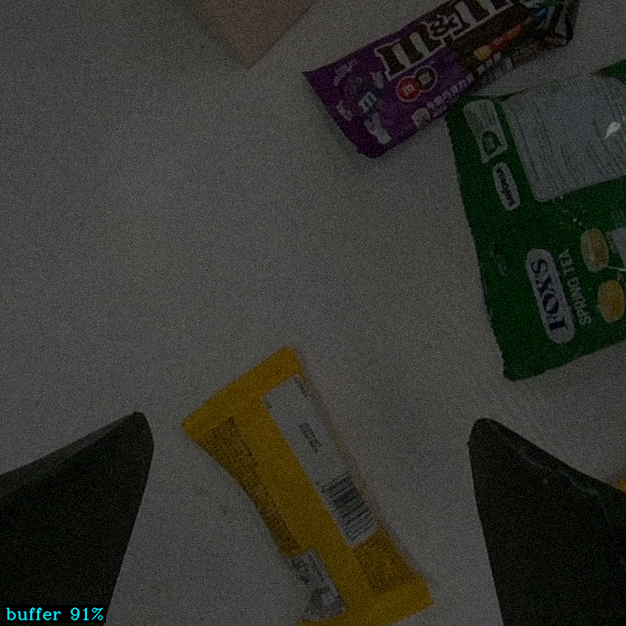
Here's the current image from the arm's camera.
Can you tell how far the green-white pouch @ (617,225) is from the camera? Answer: Roughly 25.2 cm from the viewpoint.
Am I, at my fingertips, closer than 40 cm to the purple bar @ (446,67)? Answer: yes
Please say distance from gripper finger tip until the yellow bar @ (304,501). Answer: Looks like 12.9 cm.
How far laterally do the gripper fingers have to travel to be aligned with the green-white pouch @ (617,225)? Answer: Best guess: 12.8 cm to the right.
